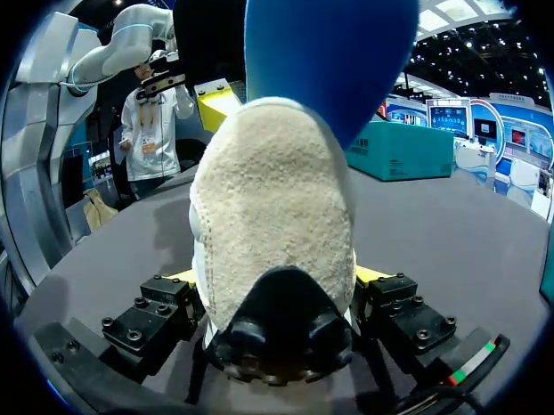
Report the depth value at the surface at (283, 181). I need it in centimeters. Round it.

It's roughly 6 cm from the lens.

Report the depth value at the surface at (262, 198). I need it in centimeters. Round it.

It's roughly 6 cm from the lens.

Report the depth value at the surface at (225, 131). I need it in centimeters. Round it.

It's roughly 6 cm from the lens.

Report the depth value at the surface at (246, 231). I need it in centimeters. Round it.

It's roughly 6 cm from the lens.

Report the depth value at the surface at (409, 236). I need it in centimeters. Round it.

It's roughly 18 cm from the lens.

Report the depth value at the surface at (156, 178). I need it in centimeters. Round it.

It's roughly 104 cm from the lens.

